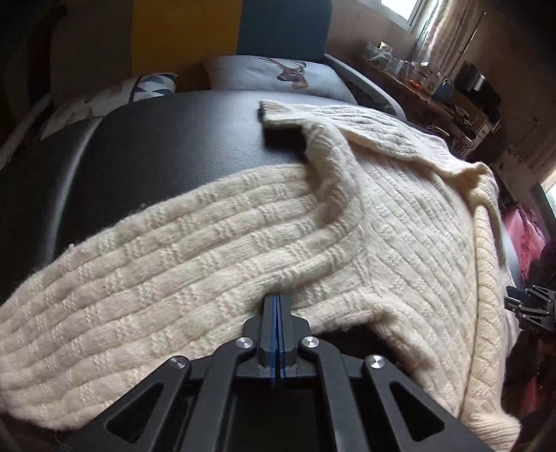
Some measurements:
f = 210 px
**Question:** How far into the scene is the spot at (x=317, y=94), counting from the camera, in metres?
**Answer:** 0.531 m.

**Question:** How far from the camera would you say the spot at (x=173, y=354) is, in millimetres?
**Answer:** 96 mm.

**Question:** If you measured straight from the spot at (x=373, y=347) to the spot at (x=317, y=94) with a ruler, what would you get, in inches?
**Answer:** 26.2 in.

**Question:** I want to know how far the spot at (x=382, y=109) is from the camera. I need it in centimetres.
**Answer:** 52.0 cm.

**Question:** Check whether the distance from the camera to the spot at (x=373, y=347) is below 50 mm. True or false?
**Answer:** False.

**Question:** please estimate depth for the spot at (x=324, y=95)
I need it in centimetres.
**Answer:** 54.1 cm.

